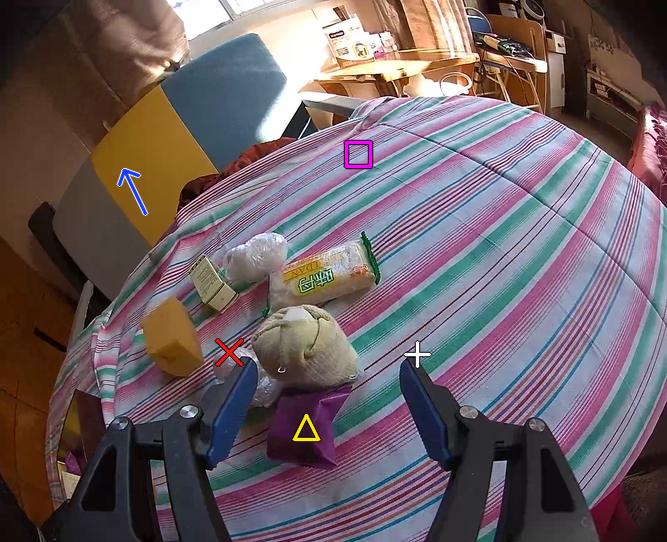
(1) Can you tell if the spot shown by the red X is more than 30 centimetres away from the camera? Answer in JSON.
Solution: {"estimate": false}
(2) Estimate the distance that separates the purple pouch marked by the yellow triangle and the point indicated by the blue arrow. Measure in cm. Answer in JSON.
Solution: {"estimate_cm": 97.9}
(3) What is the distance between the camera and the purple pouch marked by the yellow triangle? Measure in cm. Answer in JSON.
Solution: {"estimate_cm": 13.8}
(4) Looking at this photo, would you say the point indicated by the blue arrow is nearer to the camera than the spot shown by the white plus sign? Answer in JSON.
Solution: {"estimate": false}
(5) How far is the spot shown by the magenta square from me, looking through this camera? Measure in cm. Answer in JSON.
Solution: {"estimate_cm": 33.8}
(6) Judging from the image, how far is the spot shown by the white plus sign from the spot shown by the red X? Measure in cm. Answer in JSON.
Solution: {"estimate_cm": 14.0}
